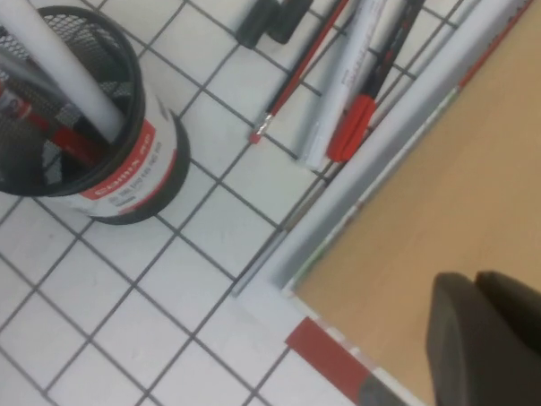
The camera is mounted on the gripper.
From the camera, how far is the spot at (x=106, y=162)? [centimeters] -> 25.0 cm.
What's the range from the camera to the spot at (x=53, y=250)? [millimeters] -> 334 mm.
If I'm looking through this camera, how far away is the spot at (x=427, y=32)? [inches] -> 13.1 in.
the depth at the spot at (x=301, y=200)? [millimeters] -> 321 mm.
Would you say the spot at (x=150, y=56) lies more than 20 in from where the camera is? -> No.
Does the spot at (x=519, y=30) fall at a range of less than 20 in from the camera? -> Yes.
